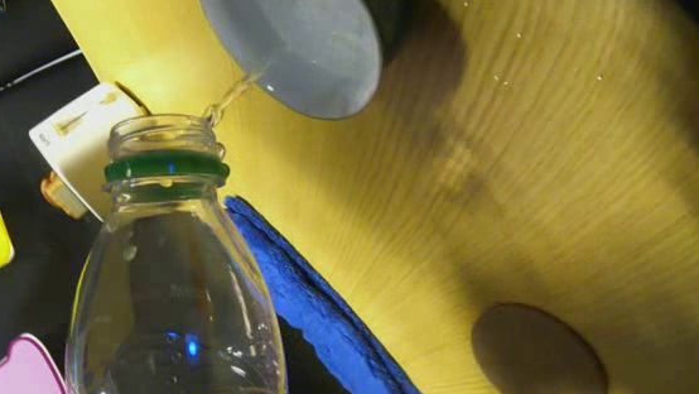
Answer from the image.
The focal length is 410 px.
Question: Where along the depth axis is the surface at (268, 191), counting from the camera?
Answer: The surface at (268, 191) sits about 37.0 centimetres away.

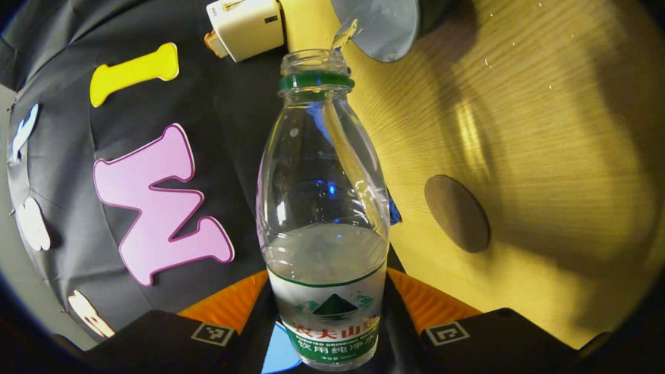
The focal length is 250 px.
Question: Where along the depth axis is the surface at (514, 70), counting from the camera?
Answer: The surface at (514, 70) sits about 7.9 centimetres away.

